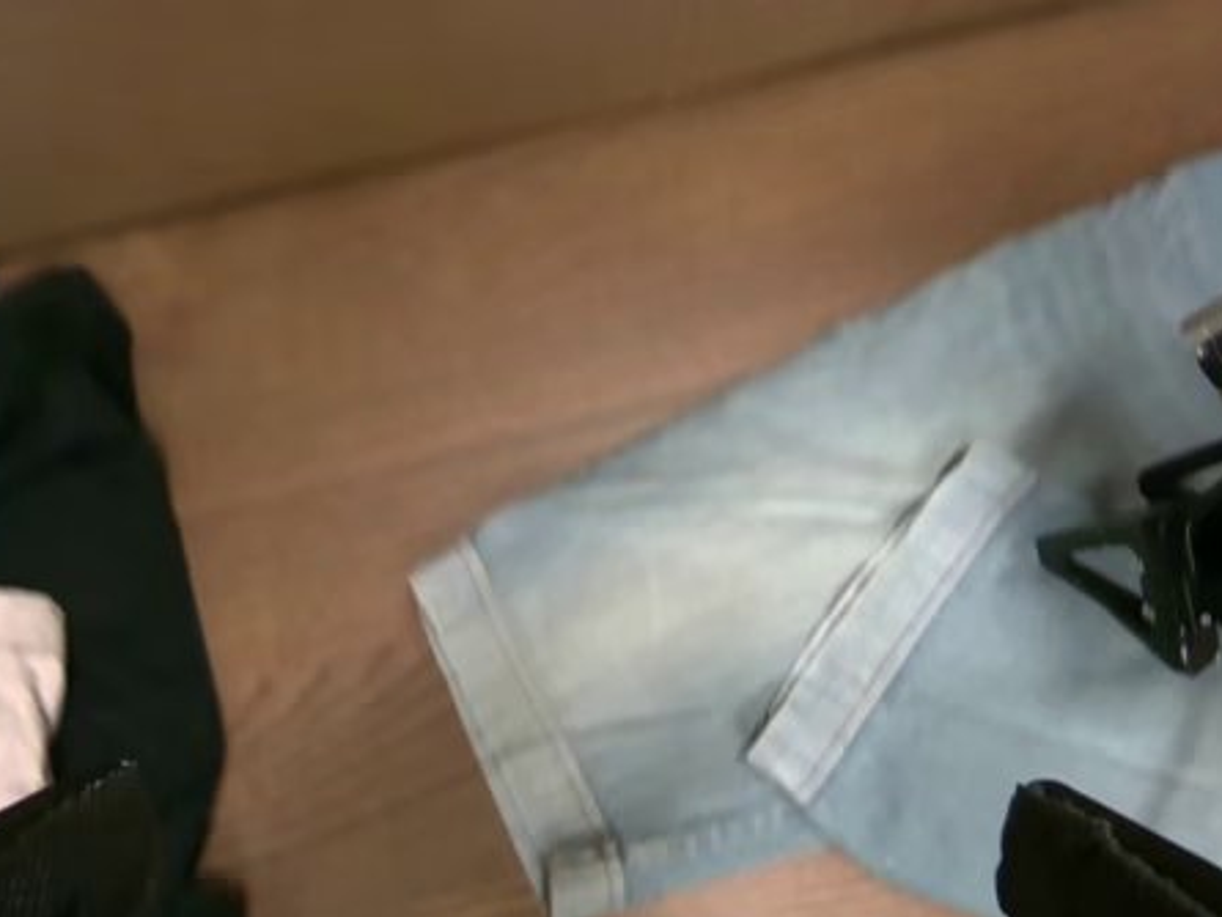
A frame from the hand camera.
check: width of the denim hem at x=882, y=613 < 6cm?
Yes.
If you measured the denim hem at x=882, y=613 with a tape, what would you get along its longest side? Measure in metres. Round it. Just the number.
0.20
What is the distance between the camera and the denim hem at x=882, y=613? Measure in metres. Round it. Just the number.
0.44
